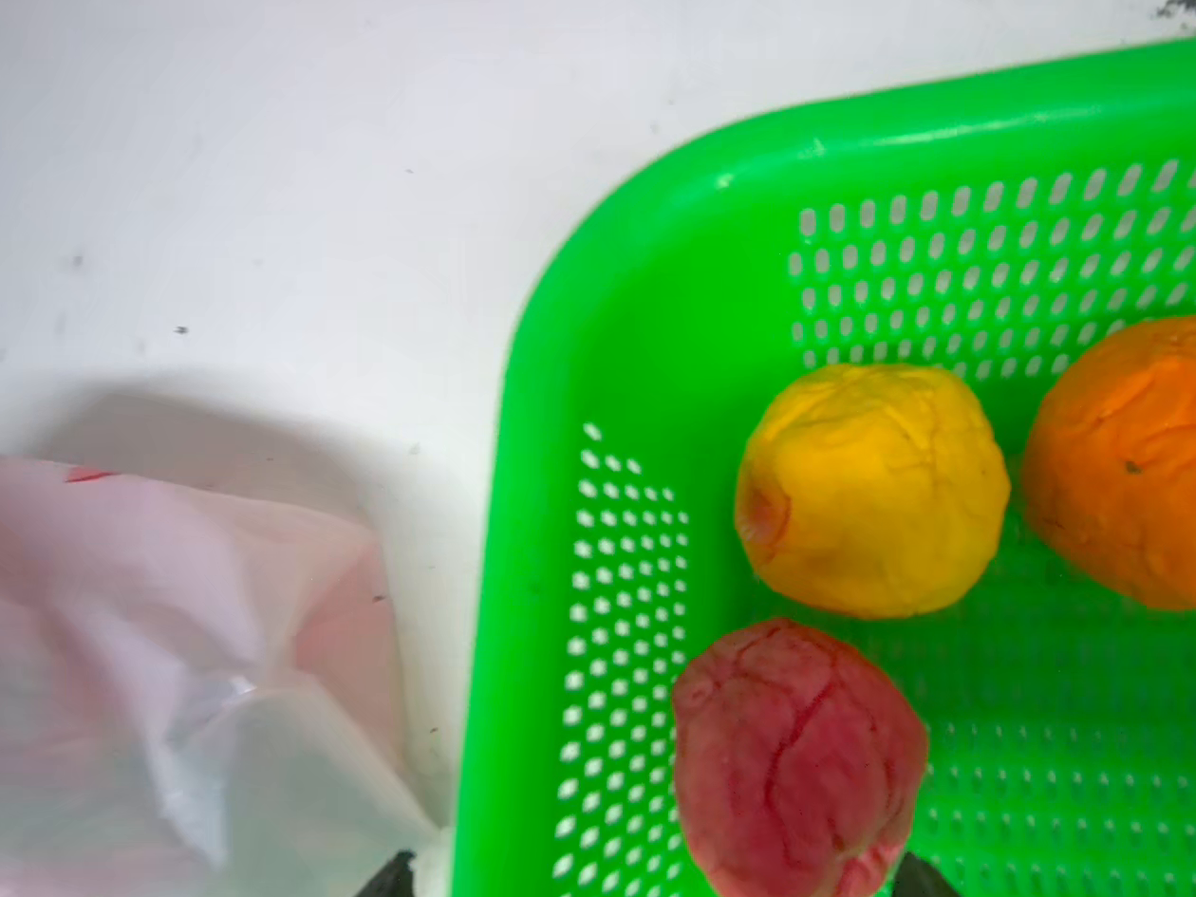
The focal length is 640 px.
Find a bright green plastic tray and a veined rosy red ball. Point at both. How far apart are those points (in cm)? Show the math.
Bright green plastic tray: pixel (1032, 95), depth ≈ 14.1 cm
Veined rosy red ball: pixel (799, 776), depth ≈ 13.9 cm
Gap in the image plane ≈ 15.0 cm
Depth gap = 14.1 - 13.9 = 0.2 cm
Distance = √(gap in the image plane² + depth gap²) = √(15.0² + 0.2²) = 15.0 cm
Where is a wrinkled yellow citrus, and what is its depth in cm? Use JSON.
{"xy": [874, 491], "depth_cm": 15.2}
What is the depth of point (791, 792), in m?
0.139
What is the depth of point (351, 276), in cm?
30.8
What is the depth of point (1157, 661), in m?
0.189
